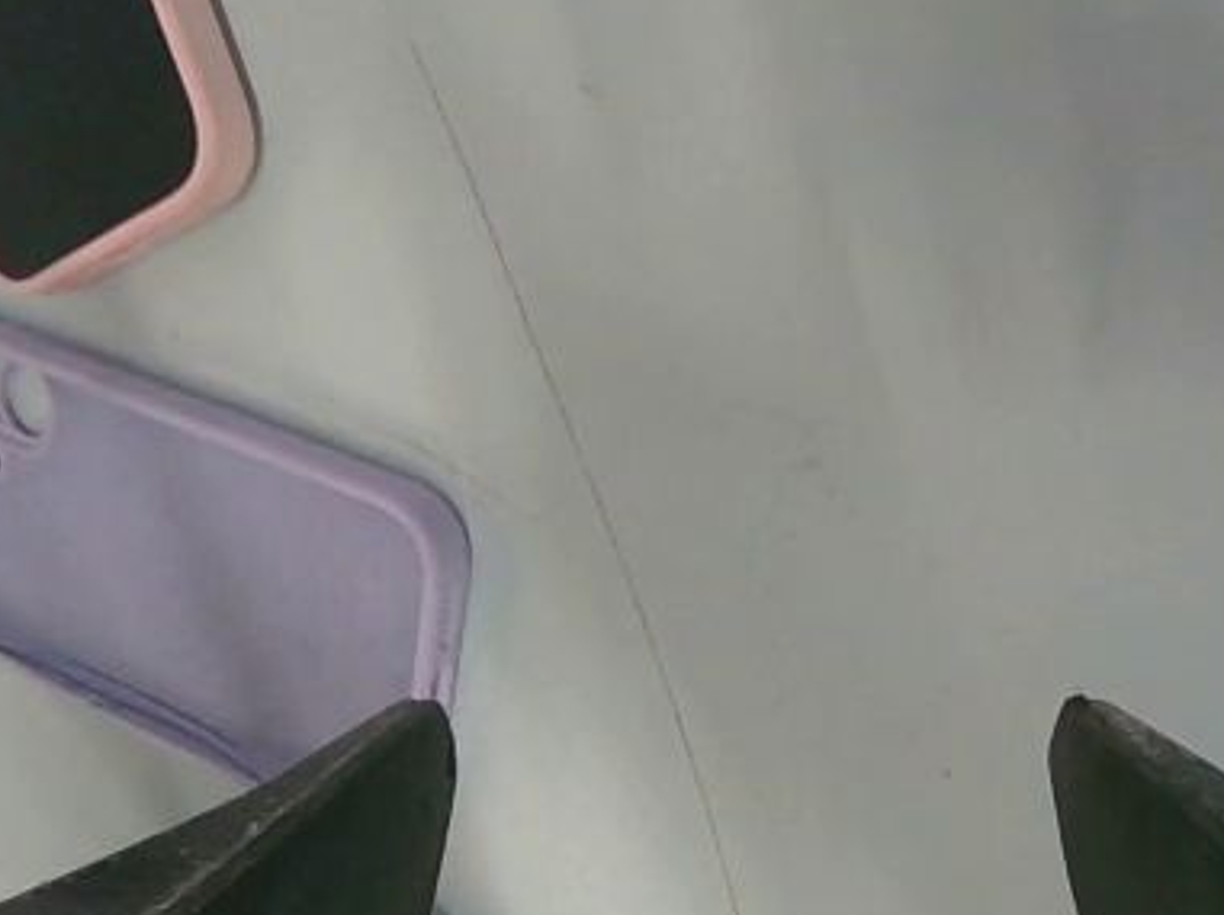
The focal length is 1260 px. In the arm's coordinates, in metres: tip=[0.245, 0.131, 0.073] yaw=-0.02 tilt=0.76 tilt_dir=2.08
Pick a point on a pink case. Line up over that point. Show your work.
Pink case: pixel (226, 142)
Spot straight below the gripper: (910, 612)
Offset right in the picture ≈ -0.124 m
Offset up in the picture ≈ 0.075 m
Picture right, in the arm's axes = (cos(yaw), sin(yaw)) = (cos(-0.02), sin(-0.02)) = (1.000, -0.020)
Picture up, in the arm's axes = (-sin(yaw), cos(yaw)) = (0.020, 1.000)
Move = offset right · picture right + offset up · picture up = -0.124 · (1.000, -0.020) + 0.075 · (0.020, 1.000) = (-0.122, 0.077) m
Target = tip + move = (0.245, 0.131) + (-0.122, 0.077) = (0.123, 0.208) m
Length of the move = √((-0.122)² + 0.077²) = 0.144 m
Lined up before moving (within 0.02 m)? 0.144 ≥ 0.02, so no
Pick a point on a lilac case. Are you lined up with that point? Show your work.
Lilac case: pixel (213, 576)
Spot straight below the gripper: (910, 612)
Offset right in the picture ≈ -0.152 m
Offset up in the picture ≈ -0.009 m, after correcting for the viewing angle (in raw pixels, the point is above the landing spot)
Picture right, in the arm's axes = (cos(yaw), sin(yaw)) = (cos(-0.02), sin(-0.02)) = (1.000, -0.020)
Picture up, in the arm's axes = (-sin(yaw), cos(yaw)) = (0.020, 1.000)
Move = offset right · picture right + offset up · picture up = -0.152 · (1.000, -0.020) + (-0.009) · (0.020, 1.000) = (-0.152, -0.006) m
Target = tip + move = (0.245, 0.131) + (-0.152, -0.006) = (0.093, 0.125) m
Length of the move = √((-0.152)² + (-0.006)²) = 0.152 m
Lined up (within 0.02 m)? 0.152 ≥ 0.02, so no
